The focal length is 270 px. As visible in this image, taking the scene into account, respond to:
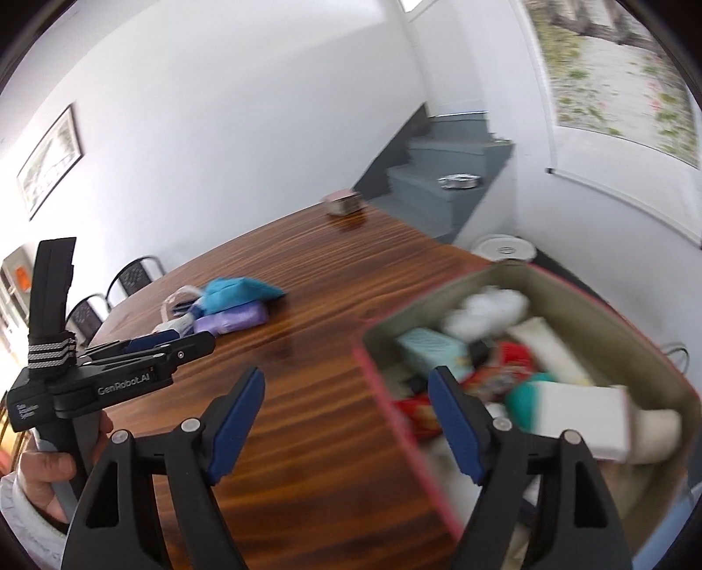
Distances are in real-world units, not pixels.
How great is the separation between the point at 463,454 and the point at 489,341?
0.15m

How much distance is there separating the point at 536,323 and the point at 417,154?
1870 millimetres

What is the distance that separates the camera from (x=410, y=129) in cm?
173.2

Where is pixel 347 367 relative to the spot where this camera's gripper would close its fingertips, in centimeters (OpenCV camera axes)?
(0.0, 2.9, 12.7)

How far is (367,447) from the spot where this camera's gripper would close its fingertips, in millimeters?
93

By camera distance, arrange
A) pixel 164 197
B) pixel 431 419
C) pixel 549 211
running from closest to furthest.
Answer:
pixel 431 419 < pixel 549 211 < pixel 164 197

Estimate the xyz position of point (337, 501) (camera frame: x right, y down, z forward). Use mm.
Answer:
(-6, 142, 150)

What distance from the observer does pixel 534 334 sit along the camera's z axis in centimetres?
19.1

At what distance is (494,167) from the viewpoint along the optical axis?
3.484ft

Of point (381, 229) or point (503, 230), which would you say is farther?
point (503, 230)

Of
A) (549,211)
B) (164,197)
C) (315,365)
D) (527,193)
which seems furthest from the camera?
(164,197)

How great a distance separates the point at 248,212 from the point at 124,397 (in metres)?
1.98

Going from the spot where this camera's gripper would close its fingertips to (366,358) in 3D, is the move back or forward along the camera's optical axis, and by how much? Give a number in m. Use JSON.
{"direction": "forward", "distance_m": 0.049}

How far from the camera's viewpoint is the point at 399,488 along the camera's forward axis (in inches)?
5.84

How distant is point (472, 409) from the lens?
80mm

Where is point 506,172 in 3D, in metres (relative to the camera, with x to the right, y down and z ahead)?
(0.809, -0.641, 1.072)

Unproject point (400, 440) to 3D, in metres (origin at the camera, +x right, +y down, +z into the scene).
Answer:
(0.041, 0.105, 0.179)

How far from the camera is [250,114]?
4.845 ft

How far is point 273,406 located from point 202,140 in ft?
6.59

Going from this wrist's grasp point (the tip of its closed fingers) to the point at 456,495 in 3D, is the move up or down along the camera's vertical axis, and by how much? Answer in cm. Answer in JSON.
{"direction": "down", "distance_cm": 8.9}

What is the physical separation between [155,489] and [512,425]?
0.31 metres

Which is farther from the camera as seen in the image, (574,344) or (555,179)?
(555,179)

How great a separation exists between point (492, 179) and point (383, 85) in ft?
3.81

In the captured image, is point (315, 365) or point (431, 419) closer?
point (431, 419)

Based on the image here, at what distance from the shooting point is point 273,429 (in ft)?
0.71

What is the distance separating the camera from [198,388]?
285mm

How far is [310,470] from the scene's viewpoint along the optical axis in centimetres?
17.6
